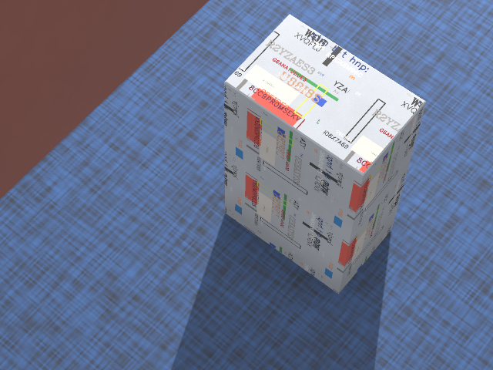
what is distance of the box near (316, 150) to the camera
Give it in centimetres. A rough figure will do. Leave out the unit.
65

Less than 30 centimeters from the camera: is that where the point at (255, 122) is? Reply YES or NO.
NO

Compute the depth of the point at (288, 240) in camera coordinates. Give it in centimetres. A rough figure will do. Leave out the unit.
77

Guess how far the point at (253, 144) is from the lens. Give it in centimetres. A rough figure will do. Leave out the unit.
70

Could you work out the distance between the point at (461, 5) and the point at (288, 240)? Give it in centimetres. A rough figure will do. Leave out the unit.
25

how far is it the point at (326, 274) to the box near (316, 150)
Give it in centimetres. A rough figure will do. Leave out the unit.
14

